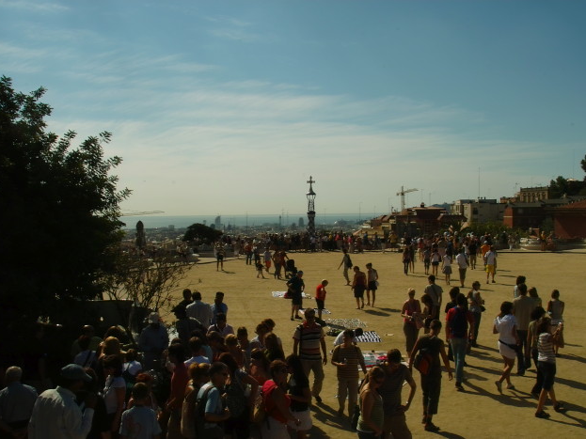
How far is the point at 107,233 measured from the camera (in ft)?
38.4

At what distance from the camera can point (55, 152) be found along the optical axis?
402 inches

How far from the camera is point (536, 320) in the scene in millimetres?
9578

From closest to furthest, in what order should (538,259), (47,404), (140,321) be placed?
(47,404), (140,321), (538,259)

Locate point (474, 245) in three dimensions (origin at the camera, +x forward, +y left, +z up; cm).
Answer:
(2569, -810, -118)

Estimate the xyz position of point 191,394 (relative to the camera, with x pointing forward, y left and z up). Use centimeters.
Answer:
(605, 106, -183)

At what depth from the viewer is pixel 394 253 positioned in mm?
36560

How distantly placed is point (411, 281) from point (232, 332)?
14525 millimetres

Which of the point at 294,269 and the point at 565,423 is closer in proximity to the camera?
the point at 565,423

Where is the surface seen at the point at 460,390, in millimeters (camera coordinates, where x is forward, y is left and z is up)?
(9380, -2728, -2790)

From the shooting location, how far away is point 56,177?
9750mm

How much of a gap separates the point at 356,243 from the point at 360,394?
104 ft

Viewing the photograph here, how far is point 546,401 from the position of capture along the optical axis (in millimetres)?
8808

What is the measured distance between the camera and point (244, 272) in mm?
27211

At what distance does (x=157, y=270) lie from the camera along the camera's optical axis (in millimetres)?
14013

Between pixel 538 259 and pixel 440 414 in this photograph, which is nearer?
pixel 440 414

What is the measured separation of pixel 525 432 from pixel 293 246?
3111cm

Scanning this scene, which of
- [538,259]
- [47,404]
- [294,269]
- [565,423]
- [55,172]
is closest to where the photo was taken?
[47,404]

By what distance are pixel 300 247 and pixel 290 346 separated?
85.9 ft

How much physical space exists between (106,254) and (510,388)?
767 cm

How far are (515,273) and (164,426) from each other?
21.1 metres

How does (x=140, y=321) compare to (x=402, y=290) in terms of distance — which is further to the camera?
(x=402, y=290)

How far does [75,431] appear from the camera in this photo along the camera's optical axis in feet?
17.2
